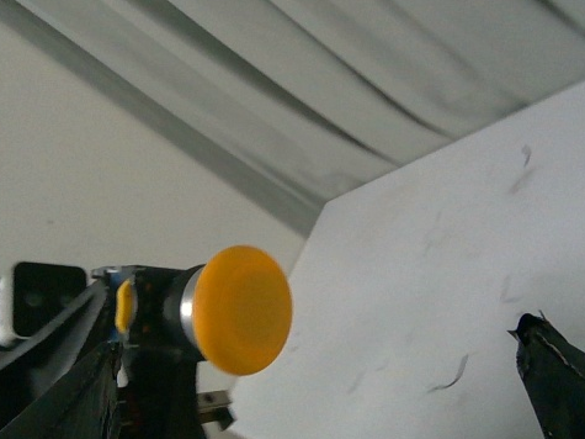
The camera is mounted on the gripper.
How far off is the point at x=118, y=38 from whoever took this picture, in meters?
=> 0.786 m
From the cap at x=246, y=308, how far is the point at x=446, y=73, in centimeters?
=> 55.2 cm
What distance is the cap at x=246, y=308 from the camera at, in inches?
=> 5.5 in
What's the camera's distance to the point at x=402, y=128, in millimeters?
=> 727 mm
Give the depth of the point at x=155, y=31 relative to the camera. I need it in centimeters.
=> 73.3 cm
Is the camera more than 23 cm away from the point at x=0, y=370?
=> nope
